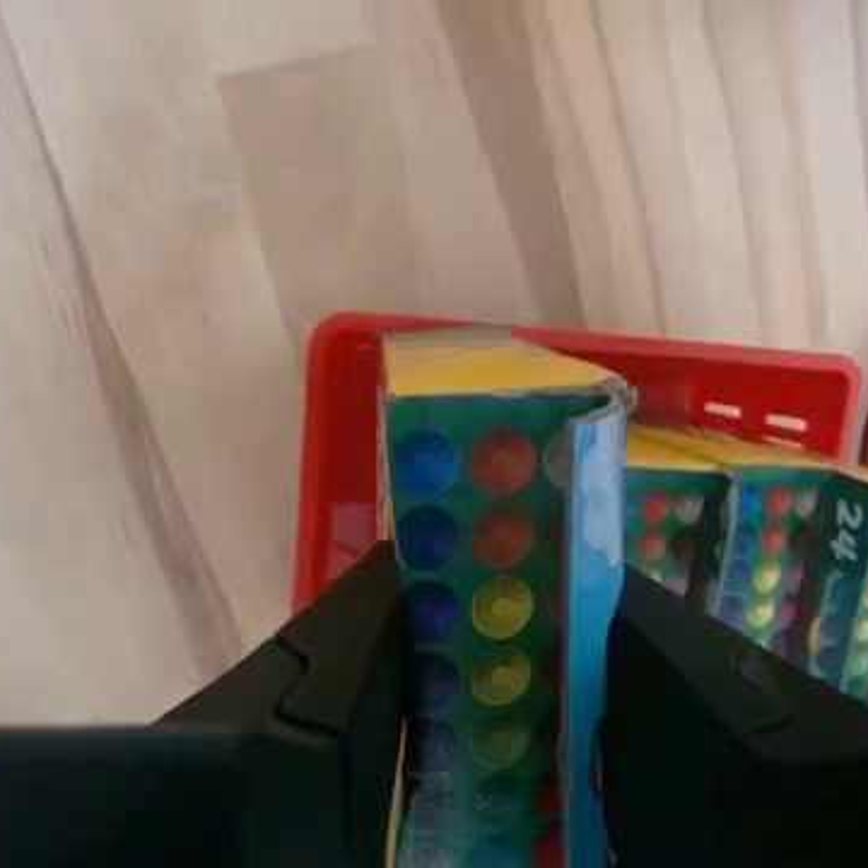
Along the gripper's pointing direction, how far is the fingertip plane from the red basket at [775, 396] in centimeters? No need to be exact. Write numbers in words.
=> Eleven centimetres.
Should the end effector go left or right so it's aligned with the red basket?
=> Right.
